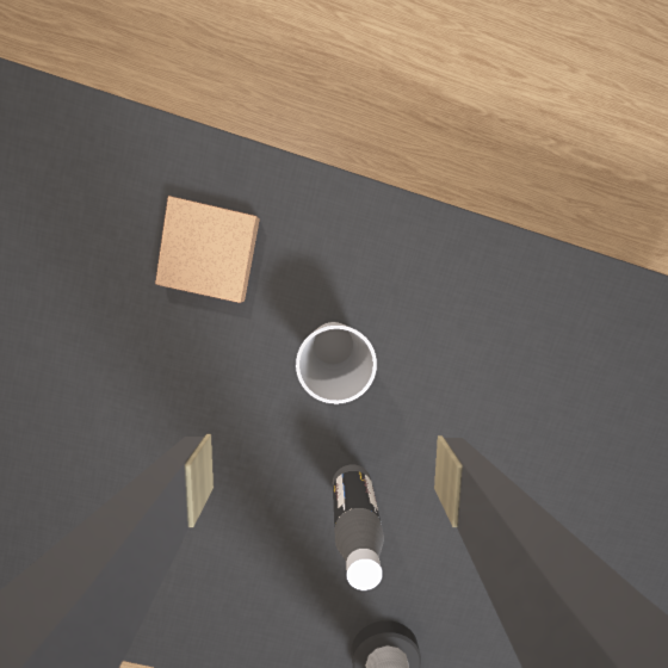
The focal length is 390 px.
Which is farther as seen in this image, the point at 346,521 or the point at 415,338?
the point at 415,338

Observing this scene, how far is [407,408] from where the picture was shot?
0.464 m

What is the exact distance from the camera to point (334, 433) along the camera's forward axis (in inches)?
18.36

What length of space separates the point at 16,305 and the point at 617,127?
5.027 feet

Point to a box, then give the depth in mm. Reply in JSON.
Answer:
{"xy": [206, 249], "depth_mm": 401}

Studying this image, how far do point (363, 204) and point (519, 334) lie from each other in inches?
9.20

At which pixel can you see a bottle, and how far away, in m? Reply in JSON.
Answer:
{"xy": [358, 526], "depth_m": 0.366}

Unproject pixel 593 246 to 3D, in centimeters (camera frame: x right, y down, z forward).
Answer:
(82.0, -27.7, 123.1)

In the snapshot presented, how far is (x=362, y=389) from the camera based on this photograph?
35.9 cm

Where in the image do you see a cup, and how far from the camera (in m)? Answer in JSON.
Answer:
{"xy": [335, 364], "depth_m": 0.446}

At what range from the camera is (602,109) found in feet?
3.810

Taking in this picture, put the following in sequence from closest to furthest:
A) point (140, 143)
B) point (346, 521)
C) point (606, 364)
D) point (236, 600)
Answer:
point (346, 521), point (140, 143), point (606, 364), point (236, 600)

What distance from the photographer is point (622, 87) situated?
115.2cm

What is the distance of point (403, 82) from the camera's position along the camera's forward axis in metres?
1.132

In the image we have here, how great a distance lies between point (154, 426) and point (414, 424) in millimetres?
308

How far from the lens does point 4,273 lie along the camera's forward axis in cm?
42.3

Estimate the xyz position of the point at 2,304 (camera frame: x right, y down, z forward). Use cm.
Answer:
(-36.4, -3.2, 42.8)

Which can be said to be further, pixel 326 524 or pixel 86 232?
pixel 326 524

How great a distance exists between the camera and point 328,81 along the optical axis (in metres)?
1.125

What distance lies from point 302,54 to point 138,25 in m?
0.459
